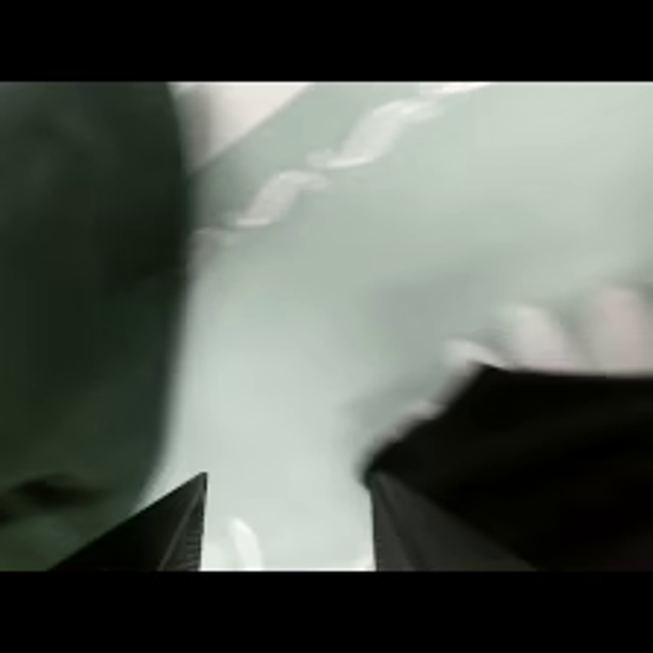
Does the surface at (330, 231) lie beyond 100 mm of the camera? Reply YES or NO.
YES
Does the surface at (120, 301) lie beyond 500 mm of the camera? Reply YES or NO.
NO
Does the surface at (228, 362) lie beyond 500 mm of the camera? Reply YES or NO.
NO
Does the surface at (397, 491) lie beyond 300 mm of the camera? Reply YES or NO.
NO
